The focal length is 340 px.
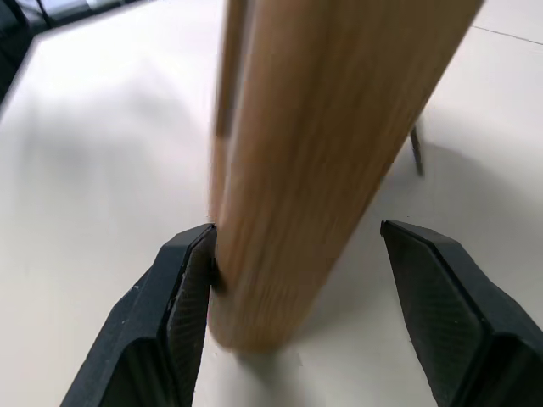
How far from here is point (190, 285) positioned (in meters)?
0.070

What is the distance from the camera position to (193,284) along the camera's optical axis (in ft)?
0.238

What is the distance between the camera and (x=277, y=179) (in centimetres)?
6.6

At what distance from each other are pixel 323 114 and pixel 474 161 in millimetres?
136

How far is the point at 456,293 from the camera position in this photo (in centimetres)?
6.4

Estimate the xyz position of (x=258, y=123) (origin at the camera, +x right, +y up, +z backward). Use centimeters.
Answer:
(-0.2, 1.5, -6.3)

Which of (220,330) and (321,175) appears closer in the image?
(321,175)

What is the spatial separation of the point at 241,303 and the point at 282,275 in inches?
0.63

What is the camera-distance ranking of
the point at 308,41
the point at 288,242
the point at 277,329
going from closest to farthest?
the point at 308,41 → the point at 288,242 → the point at 277,329

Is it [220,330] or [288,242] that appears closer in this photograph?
[288,242]

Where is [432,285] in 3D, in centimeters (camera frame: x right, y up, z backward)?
(3.6, -1.8, -7.3)

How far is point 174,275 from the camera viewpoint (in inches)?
2.65

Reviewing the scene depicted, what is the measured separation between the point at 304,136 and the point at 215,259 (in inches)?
1.66

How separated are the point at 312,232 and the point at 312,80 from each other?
3.3 cm

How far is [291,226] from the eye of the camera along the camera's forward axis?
0.236 feet

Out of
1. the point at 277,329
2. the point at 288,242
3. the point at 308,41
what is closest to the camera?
the point at 308,41

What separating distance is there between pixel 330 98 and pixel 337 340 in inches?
3.26

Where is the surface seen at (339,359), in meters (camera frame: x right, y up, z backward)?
(0.023, -0.050, -0.106)

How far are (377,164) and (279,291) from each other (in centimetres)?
4.1

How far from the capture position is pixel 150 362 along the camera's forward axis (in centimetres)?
5.9

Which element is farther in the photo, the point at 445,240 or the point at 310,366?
the point at 310,366

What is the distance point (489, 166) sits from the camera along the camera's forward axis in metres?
0.157

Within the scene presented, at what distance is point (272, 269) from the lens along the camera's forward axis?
8.0 centimetres
